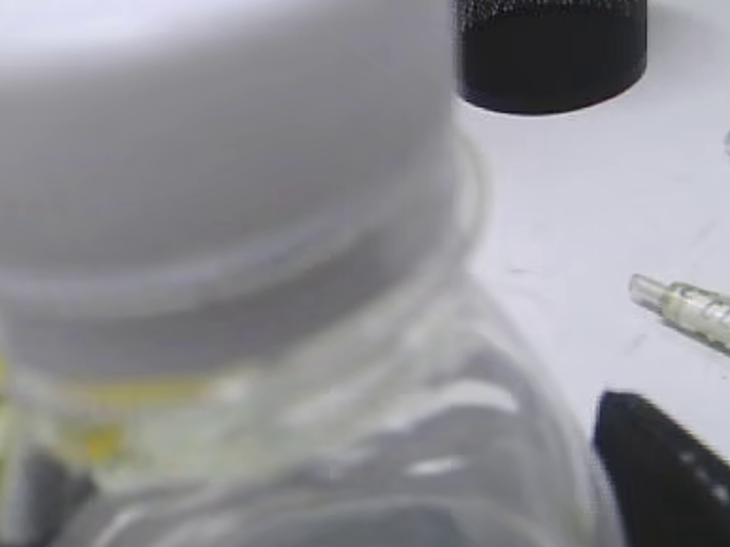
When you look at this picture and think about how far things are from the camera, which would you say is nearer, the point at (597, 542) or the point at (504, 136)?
The point at (597, 542)
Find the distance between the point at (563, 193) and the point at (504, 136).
4.3 centimetres
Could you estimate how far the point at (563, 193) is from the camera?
30.4 centimetres
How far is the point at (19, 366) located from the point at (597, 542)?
19.9 centimetres
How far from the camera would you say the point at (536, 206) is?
30.2 centimetres
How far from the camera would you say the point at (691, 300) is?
24.5 centimetres
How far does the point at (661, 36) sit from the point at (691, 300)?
16.9 centimetres
